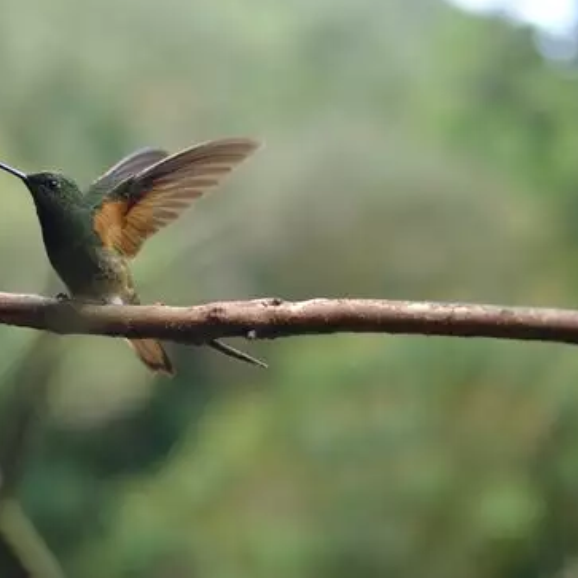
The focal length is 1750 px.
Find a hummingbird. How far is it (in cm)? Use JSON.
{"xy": [126, 222], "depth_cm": 62.9}
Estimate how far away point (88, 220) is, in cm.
60.3
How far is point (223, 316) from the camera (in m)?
0.484
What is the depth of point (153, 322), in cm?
49.8
